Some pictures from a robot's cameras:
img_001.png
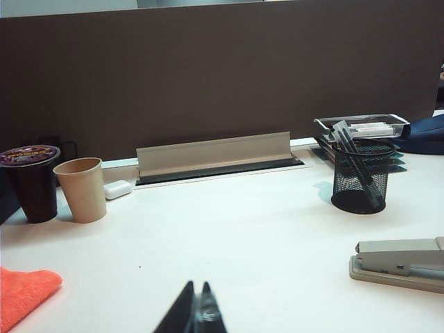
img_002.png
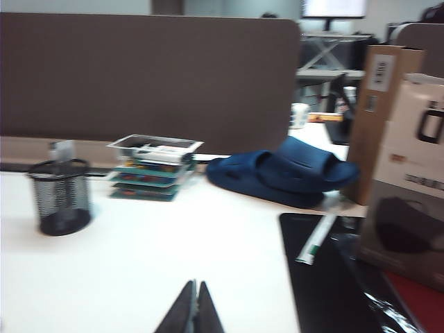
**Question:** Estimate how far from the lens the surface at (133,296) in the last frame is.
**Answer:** ~0.385 m.

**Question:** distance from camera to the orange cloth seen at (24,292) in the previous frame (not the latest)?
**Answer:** ~0.349 m.

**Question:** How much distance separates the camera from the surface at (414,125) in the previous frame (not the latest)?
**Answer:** ~0.741 m.

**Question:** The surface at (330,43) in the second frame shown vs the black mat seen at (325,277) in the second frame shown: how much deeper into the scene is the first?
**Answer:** ~3.130 m.

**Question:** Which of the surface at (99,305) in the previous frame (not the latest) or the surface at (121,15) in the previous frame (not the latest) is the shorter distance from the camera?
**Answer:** The surface at (99,305) in the previous frame (not the latest).

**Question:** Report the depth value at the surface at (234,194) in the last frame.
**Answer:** ~0.658 m.

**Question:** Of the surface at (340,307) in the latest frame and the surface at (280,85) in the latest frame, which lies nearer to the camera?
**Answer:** The surface at (340,307) in the latest frame.

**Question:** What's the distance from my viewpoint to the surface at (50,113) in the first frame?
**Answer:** ~0.703 m.

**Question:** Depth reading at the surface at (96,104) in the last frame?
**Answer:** ~0.792 m.

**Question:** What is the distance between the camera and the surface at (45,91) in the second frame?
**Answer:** ~0.788 m.

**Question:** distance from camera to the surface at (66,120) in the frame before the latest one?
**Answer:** ~0.715 m.

